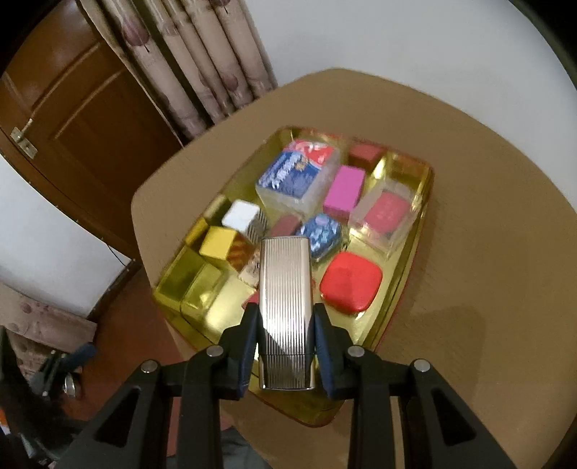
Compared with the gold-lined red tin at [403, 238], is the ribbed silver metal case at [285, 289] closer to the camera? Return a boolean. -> True
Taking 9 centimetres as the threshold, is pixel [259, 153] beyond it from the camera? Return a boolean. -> True
